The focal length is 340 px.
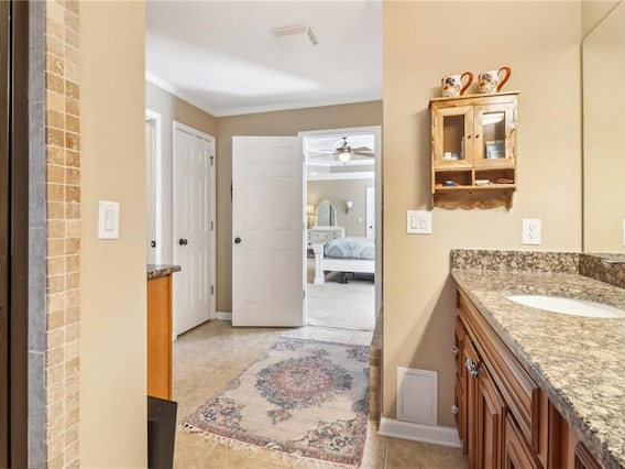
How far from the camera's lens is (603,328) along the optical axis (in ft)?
2.88

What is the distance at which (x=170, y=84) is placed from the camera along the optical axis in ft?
10.5

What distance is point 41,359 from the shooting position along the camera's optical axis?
82 cm

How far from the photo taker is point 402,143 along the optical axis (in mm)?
1816

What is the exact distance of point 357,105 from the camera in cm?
357

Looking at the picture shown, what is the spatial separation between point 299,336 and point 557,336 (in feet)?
9.08

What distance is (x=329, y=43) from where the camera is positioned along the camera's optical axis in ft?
8.28

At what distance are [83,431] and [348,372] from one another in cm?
193

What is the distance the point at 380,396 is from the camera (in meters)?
1.93

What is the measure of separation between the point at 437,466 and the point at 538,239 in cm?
120

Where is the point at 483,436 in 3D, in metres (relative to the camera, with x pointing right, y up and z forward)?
(0.60, -0.71, 1.20)

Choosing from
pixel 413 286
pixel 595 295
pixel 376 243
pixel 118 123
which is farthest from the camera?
pixel 376 243

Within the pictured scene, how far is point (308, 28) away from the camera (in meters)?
2.32

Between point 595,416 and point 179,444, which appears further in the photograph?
point 179,444

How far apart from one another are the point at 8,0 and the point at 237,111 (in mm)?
3194

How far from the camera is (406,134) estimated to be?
5.93 feet

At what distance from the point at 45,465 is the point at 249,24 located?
2.49 meters

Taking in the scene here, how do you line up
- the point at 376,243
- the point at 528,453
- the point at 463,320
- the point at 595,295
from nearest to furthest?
1. the point at 528,453
2. the point at 595,295
3. the point at 463,320
4. the point at 376,243

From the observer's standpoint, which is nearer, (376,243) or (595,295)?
(595,295)

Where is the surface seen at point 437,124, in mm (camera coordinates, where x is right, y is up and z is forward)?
(617, 543, 1689)

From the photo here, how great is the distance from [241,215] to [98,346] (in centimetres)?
274

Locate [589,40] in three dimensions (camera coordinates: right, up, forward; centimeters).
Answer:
(127, 90, 159)

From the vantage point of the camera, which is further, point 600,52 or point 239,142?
point 239,142
